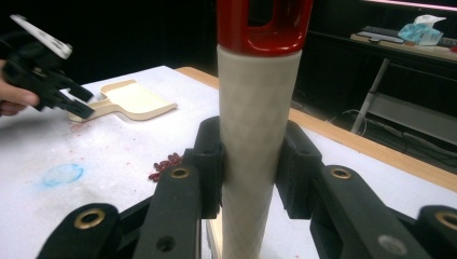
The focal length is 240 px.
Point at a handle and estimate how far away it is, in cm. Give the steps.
Position in the image: (272, 40)
Edges: (218, 28), (306, 28)
Size in the image = 306 - 218 = 88 px
Actual size ~ 2.5 cm
Distance = focal length * actual size / size in the image = 240 * 2.5 / 88 = 6.8 cm
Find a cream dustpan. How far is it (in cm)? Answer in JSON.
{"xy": [130, 99], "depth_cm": 53.3}
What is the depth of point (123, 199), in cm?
30.5
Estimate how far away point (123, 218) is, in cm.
6.2
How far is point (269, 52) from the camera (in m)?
0.063
